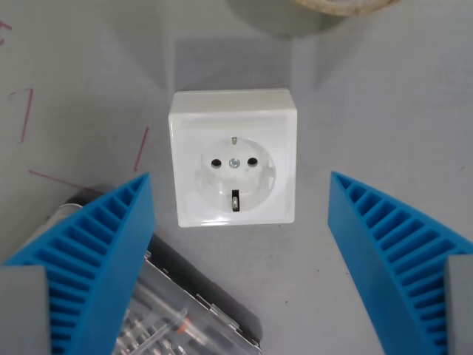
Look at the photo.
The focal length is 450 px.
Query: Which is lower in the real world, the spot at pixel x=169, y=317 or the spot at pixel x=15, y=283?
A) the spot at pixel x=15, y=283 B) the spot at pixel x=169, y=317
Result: B) the spot at pixel x=169, y=317
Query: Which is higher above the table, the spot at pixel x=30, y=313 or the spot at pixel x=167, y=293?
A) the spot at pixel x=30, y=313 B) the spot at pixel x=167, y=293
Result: A) the spot at pixel x=30, y=313
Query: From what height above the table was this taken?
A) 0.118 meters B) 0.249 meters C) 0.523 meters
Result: B) 0.249 meters
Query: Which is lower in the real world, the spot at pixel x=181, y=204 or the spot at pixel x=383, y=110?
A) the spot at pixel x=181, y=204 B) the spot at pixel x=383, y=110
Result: B) the spot at pixel x=383, y=110
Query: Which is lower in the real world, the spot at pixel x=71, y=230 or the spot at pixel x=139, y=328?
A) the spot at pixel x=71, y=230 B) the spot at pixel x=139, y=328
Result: B) the spot at pixel x=139, y=328
